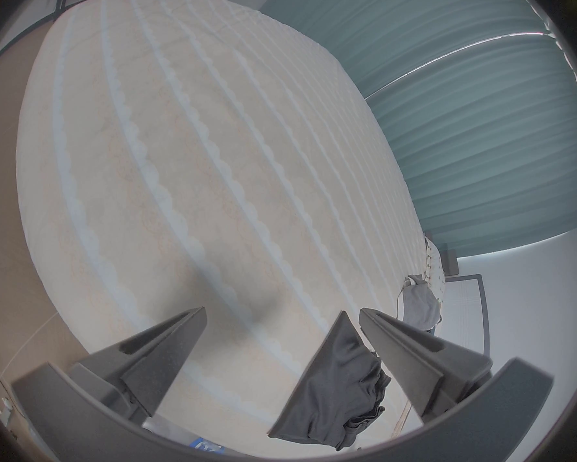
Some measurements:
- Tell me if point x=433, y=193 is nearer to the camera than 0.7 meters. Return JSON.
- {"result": false}
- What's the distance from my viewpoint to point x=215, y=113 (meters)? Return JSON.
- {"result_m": 0.184}
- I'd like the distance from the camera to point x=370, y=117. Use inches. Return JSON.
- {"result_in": 31.7}
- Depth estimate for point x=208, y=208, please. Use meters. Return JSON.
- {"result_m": 0.163}
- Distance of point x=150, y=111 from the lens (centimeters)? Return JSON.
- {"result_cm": 12.9}
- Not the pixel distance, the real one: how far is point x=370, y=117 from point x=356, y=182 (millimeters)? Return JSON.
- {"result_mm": 729}
